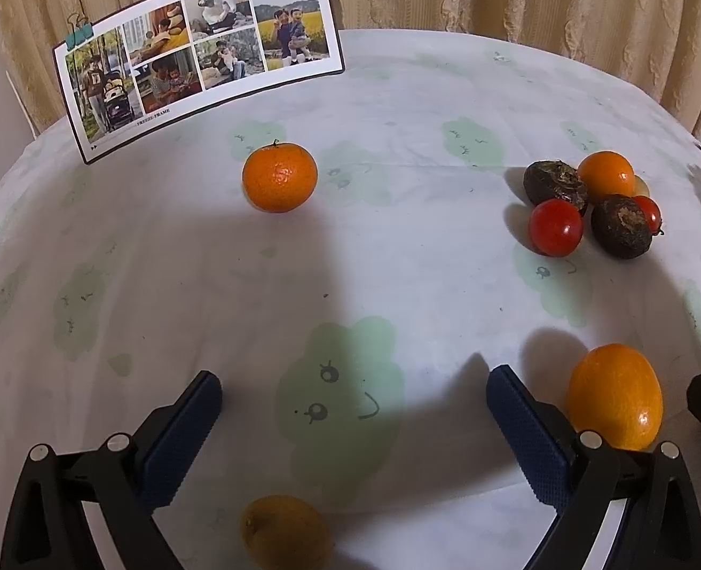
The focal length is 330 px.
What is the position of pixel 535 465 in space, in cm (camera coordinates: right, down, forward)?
(4.9, 4.9, 6.8)

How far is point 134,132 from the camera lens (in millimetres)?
248

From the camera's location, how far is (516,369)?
0.113m

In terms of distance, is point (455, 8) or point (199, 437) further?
point (455, 8)

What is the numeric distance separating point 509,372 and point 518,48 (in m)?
0.478

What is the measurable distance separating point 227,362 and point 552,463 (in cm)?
11.6

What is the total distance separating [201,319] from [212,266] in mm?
30

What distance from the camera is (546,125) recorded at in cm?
22.6

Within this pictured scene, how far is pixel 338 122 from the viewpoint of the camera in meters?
0.226

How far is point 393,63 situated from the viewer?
30.6 cm

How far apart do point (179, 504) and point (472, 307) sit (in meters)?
0.140

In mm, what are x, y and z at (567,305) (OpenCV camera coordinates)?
(100, 10, 128)

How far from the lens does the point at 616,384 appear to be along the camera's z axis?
0.259 feet

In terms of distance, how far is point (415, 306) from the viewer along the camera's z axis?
0.132m

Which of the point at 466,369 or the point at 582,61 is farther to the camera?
the point at 582,61

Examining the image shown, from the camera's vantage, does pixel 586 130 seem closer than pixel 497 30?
Yes

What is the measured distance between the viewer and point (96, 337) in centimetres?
12.9

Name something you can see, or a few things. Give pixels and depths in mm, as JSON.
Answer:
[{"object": "mandarin", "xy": [279, 177], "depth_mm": 150}, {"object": "smooth orange", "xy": [615, 396], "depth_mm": 77}, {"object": "dull orange", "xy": [285, 536], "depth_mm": 69}, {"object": "photo card", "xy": [199, 49], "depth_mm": 230}]
